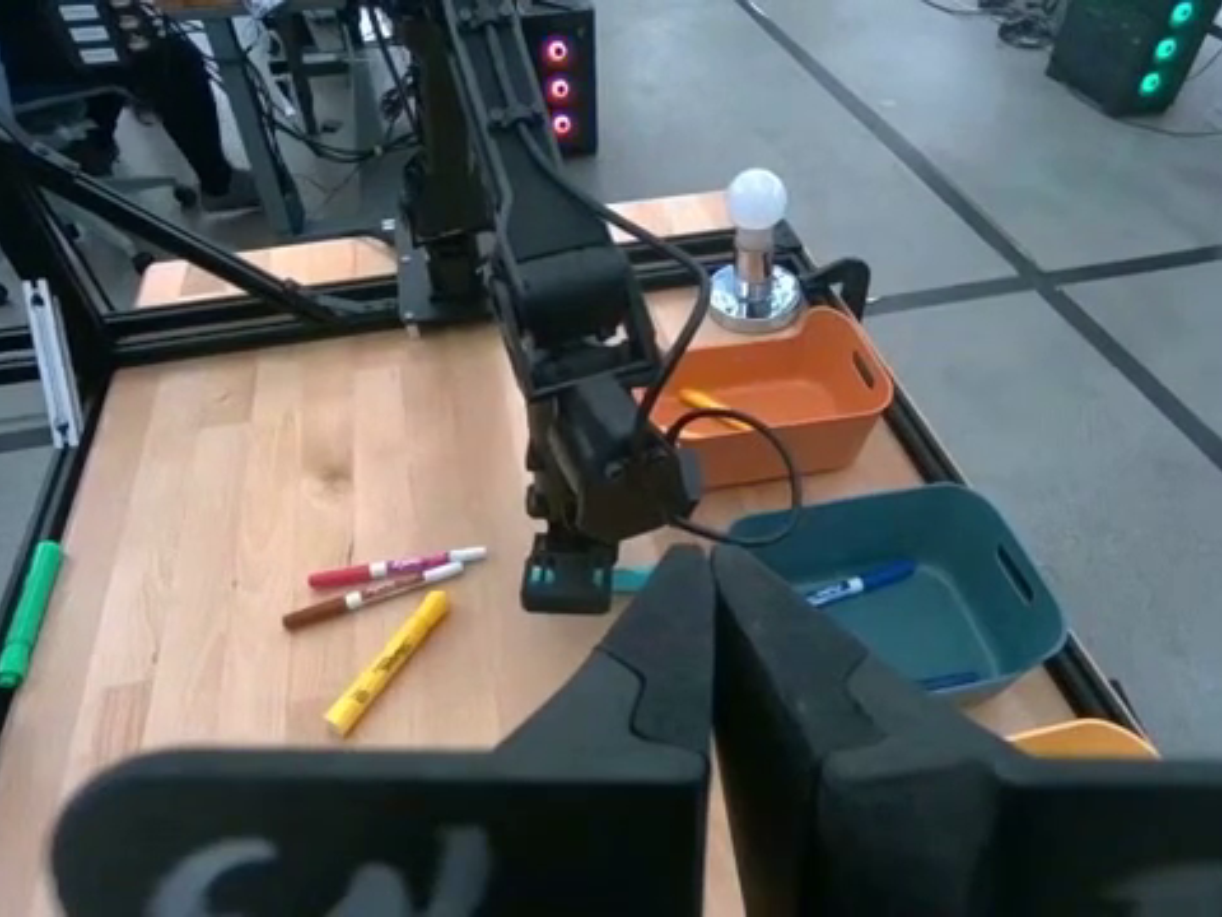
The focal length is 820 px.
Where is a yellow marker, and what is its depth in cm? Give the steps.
Pixel: (411, 635)
Edges: (333, 728), (444, 592)
Size in pixels = √((444 - 333)² + (728 - 592)²) = 176 px
Actual size ≈ 11.7 cm
Distance from the camera = focal length · actual size / size in pixels = 820 · 11.7 / 176 = 54.5 cm
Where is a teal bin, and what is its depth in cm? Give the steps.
Pixel: (961, 625)
Edges: (845, 500), (1019, 675)
Size in pixels = √((1019 - 845)² + (675 - 500)²) = 247 px
Actual size ≈ 15.9 cm
Distance from the camera = focal length · actual size / size in pixels = 820 · 15.9 / 247 = 52.8 cm
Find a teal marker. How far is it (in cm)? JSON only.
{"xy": [49, 551], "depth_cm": 63.3}
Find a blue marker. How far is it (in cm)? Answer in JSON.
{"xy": [887, 574], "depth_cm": 61.2}
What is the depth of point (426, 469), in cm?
70.7
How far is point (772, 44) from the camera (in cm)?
360.5
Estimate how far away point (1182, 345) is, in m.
2.110
